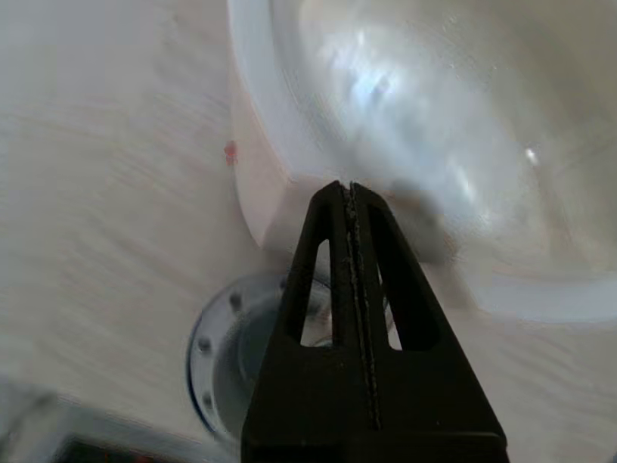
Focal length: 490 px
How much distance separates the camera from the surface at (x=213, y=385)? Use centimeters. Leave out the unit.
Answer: 30.8
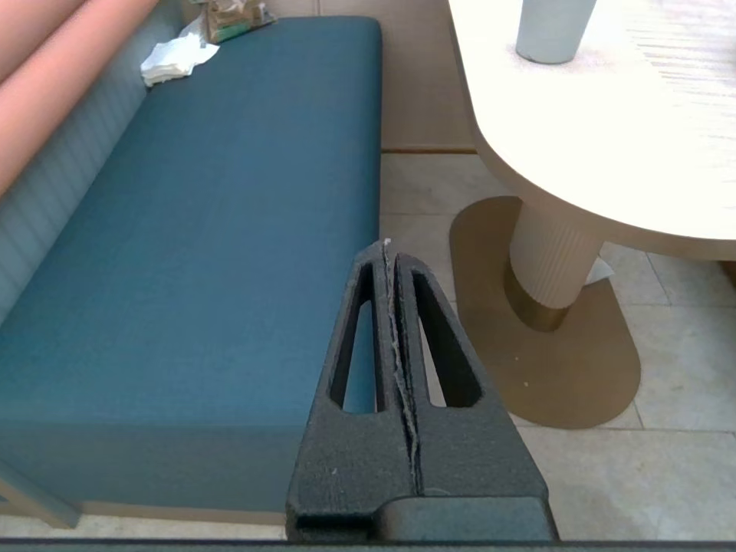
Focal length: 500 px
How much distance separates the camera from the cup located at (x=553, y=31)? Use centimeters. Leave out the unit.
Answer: 48.2
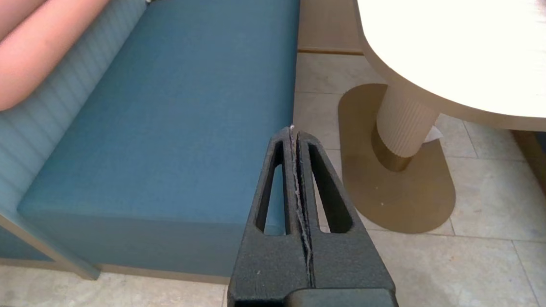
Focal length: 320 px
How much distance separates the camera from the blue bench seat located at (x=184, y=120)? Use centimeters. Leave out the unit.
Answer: 67.3
